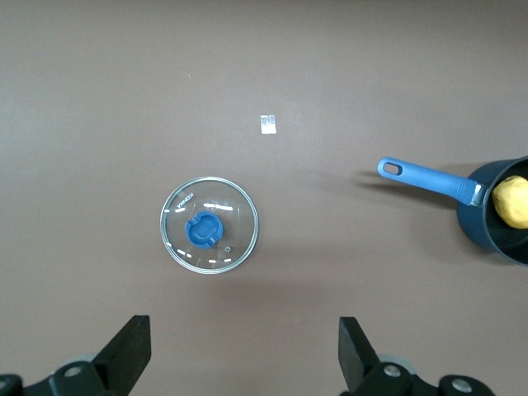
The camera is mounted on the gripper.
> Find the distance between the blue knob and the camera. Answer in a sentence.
I'd say 20.5 in.
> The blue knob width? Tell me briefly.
About 2.4 in, judging by the image.
